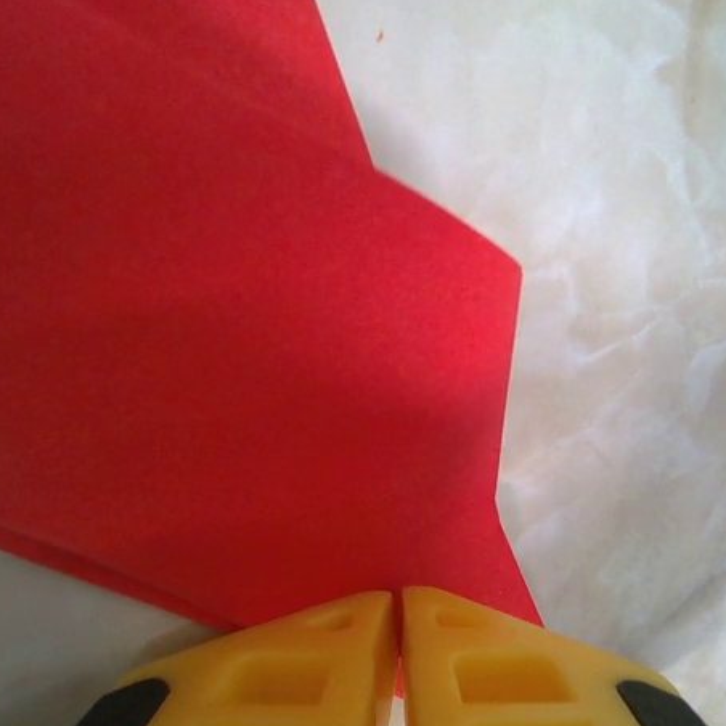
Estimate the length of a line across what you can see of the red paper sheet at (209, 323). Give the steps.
Actual size ≈ 6.0 cm
Endpoints: (209, 58), (209, 622)
Size in the image = 622 - 58 = 564 px
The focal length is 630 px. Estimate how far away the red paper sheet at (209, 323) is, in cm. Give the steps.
Depth = focal length × actual size / size in the image = 630 × 6.0 / 564 = 6.7 cm
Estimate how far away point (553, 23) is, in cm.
8.3
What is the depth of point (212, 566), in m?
0.072
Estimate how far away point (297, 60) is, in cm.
6.3
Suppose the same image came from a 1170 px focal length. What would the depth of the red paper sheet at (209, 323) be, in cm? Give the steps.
Depth = focal length × actual size / size in the image = 1170 × 6.0 / 564 = 12.4 cm
